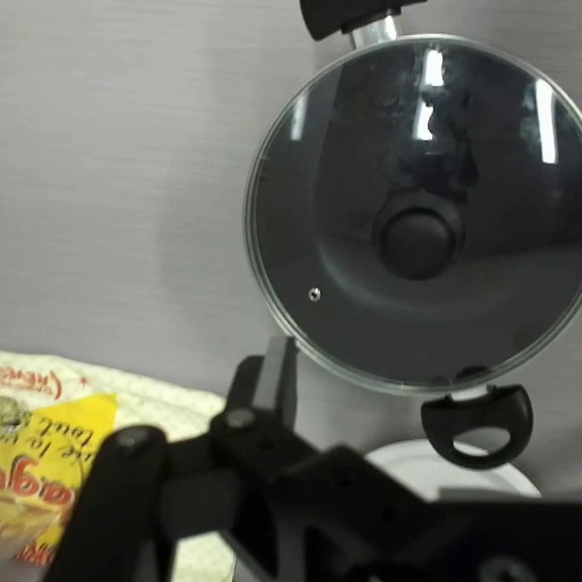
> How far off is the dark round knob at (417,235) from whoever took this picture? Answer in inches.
approx. 14.7 in
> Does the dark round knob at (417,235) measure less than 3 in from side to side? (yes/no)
yes
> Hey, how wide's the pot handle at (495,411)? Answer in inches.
approx. 2.2 in
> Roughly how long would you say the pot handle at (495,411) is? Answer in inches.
approx. 3.2 in
